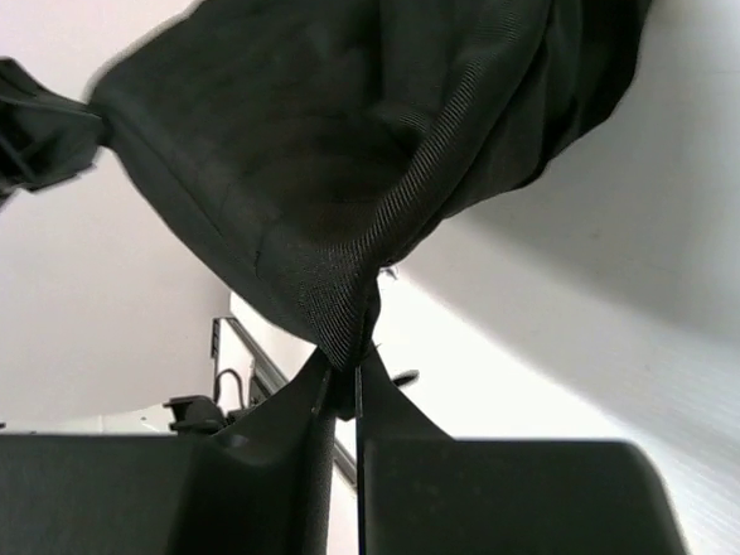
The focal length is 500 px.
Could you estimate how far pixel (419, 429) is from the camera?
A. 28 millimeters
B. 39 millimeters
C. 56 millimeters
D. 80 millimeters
D. 80 millimeters
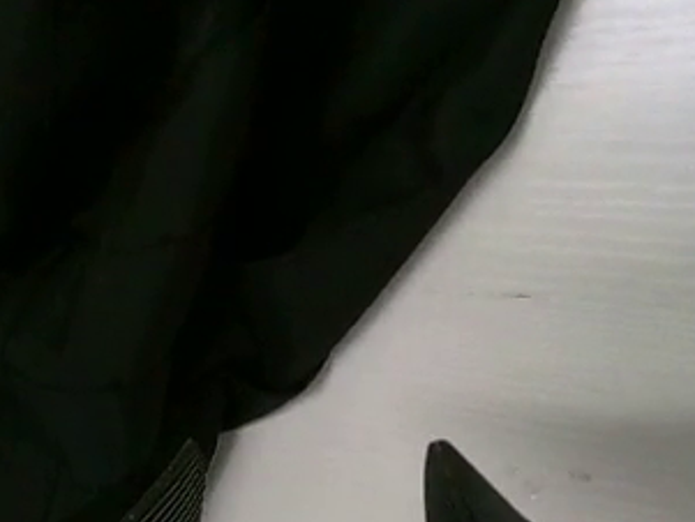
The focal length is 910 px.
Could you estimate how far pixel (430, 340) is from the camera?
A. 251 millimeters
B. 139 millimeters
A. 251 millimeters
